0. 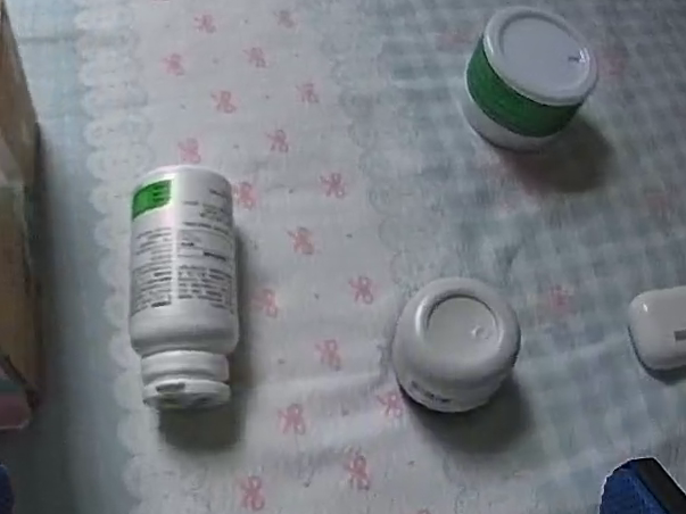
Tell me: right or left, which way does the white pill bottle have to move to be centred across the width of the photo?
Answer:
right
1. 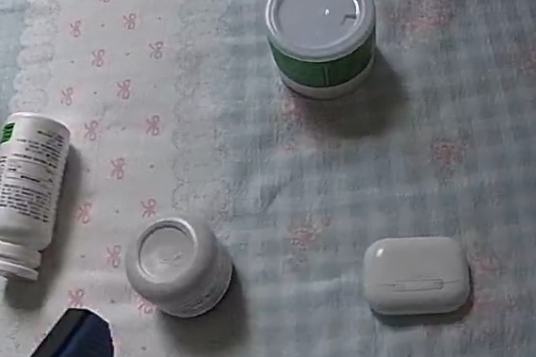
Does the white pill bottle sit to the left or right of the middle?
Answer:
left
